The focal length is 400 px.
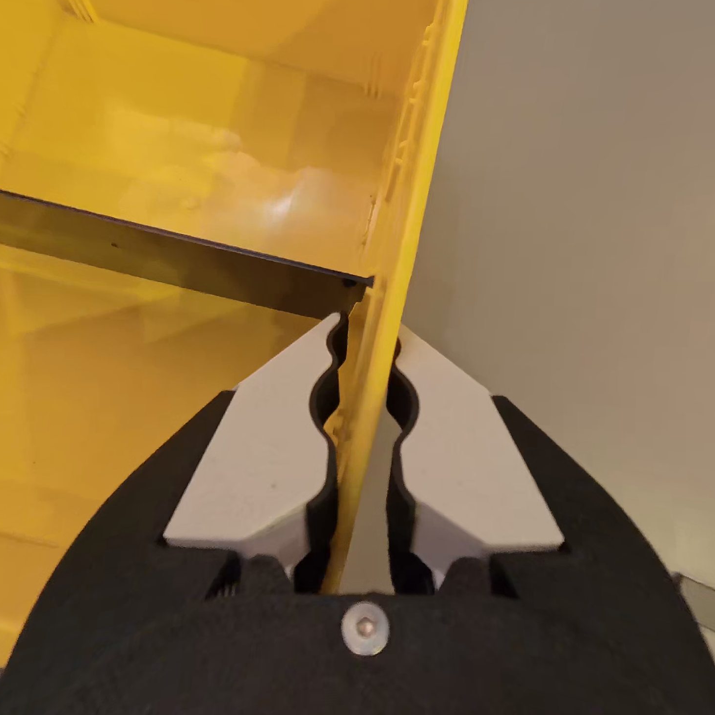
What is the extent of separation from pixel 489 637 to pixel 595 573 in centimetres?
2.2

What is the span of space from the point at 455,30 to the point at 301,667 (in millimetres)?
155

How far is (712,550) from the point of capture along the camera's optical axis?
0.197 meters

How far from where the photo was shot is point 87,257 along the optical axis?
18.6 centimetres

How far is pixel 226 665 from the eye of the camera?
0.152ft

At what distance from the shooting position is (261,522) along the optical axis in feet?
0.217

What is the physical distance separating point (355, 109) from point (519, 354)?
0.158 metres

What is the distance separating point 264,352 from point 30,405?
0.363 feet

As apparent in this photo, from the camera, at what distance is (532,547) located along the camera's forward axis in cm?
6.3

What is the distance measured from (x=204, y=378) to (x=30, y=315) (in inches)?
3.46

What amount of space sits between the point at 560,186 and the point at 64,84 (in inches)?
10.57

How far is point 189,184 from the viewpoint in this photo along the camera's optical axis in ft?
0.672

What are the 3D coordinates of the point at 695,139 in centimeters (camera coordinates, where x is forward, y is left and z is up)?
(22.5, -19.6, 12.6)

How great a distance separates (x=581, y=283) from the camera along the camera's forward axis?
21.2cm

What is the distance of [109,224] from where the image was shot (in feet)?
0.465

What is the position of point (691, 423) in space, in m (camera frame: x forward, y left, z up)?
(0.204, -0.176, -0.035)

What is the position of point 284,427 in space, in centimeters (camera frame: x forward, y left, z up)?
(8.5, 1.5, -1.5)

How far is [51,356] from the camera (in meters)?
0.191
